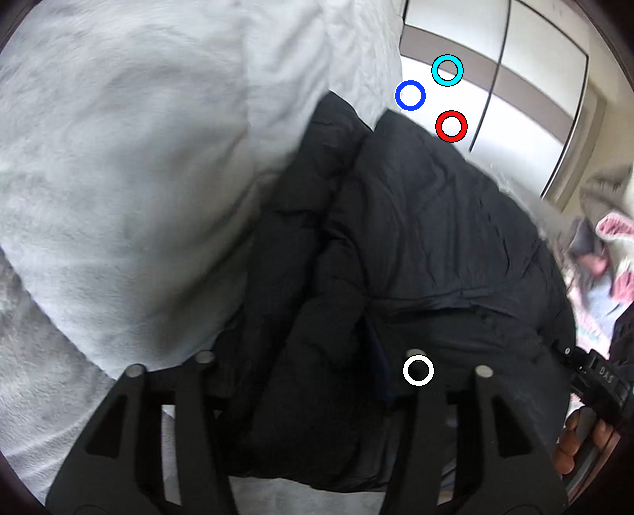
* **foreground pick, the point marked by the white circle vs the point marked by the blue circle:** the point marked by the white circle
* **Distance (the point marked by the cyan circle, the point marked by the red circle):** 52 centimetres
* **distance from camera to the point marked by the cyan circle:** 137 centimetres
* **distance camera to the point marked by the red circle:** 164 centimetres
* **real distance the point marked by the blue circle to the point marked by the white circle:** 228 centimetres
